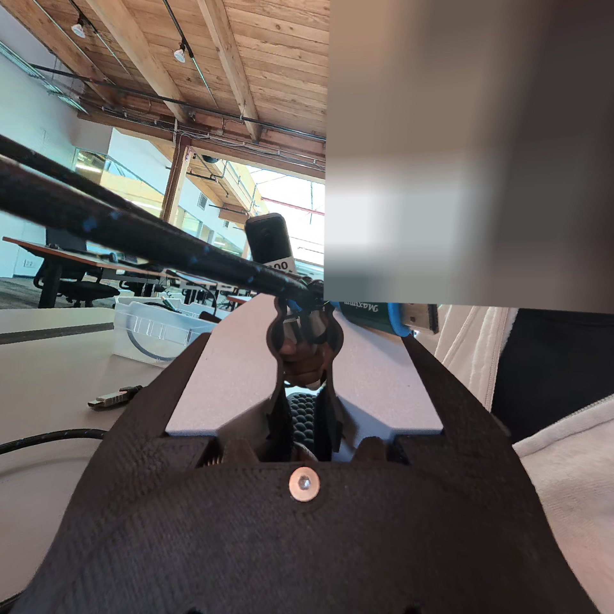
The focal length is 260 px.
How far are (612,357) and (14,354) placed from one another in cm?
63.1

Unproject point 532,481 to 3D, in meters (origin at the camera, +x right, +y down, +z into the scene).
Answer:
(0.123, 0.094, 0.140)

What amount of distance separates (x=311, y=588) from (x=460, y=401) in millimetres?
53

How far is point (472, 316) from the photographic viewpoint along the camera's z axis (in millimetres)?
245

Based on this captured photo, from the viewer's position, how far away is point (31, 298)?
3.264 m

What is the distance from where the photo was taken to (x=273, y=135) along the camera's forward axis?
4308mm

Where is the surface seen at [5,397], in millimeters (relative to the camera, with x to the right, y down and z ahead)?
(-318, 95, 271)

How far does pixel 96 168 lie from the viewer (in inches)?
181.31

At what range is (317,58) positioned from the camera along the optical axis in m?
2.812

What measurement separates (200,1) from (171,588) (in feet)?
12.002

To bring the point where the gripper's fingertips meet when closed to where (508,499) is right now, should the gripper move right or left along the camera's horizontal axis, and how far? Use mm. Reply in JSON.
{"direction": "right", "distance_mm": 40}

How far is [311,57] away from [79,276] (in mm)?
3352

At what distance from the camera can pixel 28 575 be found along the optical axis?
0.449ft

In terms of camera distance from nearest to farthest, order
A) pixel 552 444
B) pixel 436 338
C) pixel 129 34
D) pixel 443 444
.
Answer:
pixel 443 444 < pixel 552 444 < pixel 436 338 < pixel 129 34

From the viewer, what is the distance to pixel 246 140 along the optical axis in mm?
4356

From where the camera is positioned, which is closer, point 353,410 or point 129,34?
point 353,410

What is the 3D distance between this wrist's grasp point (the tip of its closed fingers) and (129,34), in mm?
4640

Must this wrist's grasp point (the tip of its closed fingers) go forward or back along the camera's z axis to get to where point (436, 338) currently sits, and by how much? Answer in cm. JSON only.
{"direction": "forward", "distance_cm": 17.7}

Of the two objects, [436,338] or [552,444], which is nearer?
[552,444]

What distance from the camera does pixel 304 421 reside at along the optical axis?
1.125 ft

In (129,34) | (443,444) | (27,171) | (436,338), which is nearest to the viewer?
(27,171)

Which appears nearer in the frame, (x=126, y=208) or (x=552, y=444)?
(x=126, y=208)

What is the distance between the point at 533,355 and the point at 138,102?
244.05 inches

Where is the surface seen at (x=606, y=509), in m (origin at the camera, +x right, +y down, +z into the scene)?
(0.132, 0.090, 0.114)

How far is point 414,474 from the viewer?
0.051 meters

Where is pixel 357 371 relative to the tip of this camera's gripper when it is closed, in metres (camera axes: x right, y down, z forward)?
(0.016, 0.029, -0.066)

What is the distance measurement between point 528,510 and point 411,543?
26 millimetres
